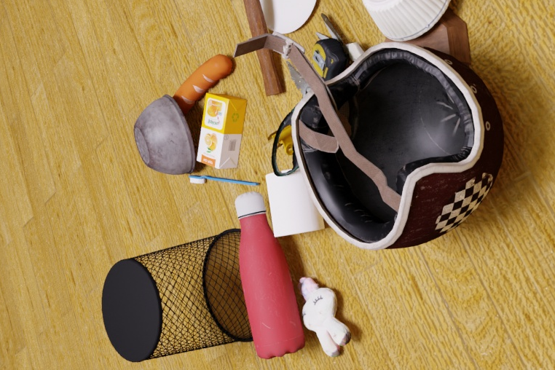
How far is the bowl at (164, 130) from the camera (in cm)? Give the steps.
Edge pixels: (166, 94), (166, 174)
Real size: about 13.7 cm
Size in the image = 174 - 94 = 80 px
Focal length: about 670 px
Distance from the camera = focal length * real size / size in the image = 670 * 13.7 / 80 = 114.7 cm
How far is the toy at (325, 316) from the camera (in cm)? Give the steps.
Edge pixels: (307, 277), (337, 356)
Real size: about 12.2 cm
Size in the image = sqrt((337 - 307)^2 + (356 - 277)^2) = 85 px
Distance from the camera = focal length * real size / size in the image = 670 * 12.2 / 85 = 96.2 cm
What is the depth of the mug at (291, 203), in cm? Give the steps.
Edge pixels: (296, 170), (306, 232)
Real size: about 9.4 cm
Size in the image = sqrt((306 - 296)^2 + (232 - 170)^2) = 63 px
Distance from the camera = focal length * real size / size in the image = 670 * 9.4 / 63 = 100.0 cm
